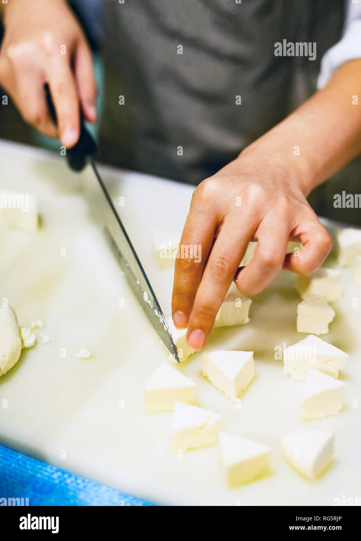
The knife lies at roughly 20.2 inches from the camera.
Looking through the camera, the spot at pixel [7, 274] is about 20.1 inches away.
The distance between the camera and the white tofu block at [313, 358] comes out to 17.1 inches.
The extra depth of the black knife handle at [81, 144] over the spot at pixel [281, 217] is 5.2 inches.
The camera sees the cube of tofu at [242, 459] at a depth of 15.4 inches.
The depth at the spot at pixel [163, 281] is 20.2 inches.
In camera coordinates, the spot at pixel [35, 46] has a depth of 21.3 inches.
